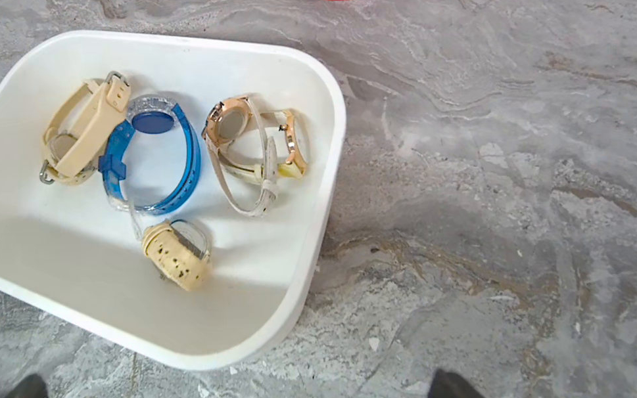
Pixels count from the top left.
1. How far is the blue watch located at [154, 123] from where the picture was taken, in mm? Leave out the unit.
300
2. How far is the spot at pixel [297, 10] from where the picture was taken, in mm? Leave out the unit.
350
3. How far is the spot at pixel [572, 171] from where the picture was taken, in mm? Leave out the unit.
269
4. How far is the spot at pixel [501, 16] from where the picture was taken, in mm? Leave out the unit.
316
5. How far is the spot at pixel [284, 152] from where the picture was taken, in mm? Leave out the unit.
285
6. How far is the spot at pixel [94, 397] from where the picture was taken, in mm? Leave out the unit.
257
